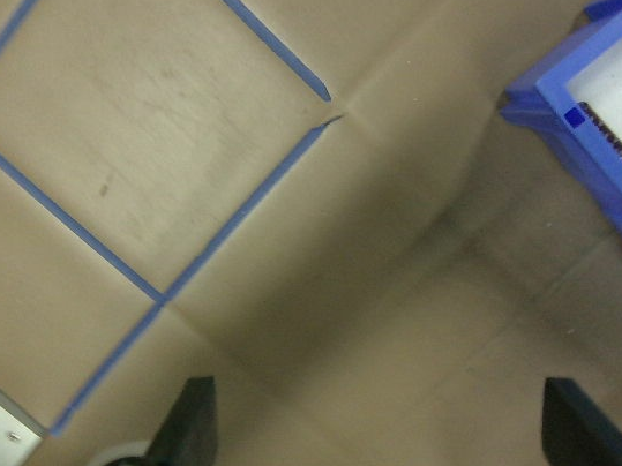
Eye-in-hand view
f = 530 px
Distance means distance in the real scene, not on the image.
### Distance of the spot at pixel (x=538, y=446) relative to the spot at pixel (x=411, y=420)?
Around 12.0 cm, point to point.

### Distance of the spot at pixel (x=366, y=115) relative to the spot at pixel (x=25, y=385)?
Around 41.7 cm, point to point.

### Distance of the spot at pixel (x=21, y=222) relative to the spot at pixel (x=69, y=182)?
Around 6.1 cm, point to point.

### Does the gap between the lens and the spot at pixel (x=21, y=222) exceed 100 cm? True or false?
false

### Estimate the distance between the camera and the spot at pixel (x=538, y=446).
49.4 cm or so.

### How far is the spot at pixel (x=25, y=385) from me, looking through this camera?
Around 53.2 cm.

